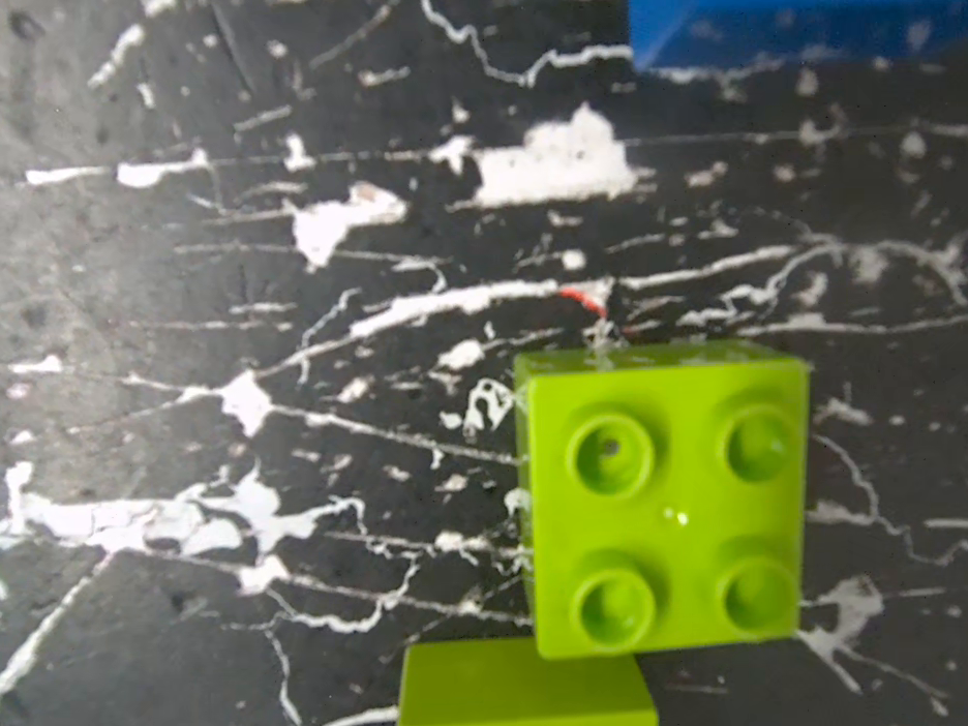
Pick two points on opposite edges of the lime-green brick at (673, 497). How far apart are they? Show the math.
Physical span ~ 3.1 cm
Edge pixels: (529, 507), (803, 489)
Span in pixels = sqrt((803 - 529)**2 + (507 - 489)**2) = 275 px
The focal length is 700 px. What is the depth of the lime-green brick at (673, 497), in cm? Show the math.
Distance = focal length * physical span / span in pixels = 700 * 3.1 / 275 = 7.9 cm
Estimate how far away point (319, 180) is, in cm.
8.8
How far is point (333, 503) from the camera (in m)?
0.096
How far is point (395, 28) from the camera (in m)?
0.085
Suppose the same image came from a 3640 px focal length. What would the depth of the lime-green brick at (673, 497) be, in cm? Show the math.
Distance = focal length * physical span / span in pixels = 3640 * 3.1 / 275 = 41.0 cm
